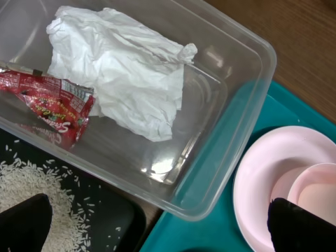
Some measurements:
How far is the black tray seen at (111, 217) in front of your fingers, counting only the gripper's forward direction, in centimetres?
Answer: 13.0 cm
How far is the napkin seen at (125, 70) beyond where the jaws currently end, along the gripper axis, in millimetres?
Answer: 204 mm
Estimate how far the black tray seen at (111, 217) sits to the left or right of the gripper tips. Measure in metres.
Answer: Left 0.060 m
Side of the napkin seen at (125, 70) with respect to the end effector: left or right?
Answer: Left
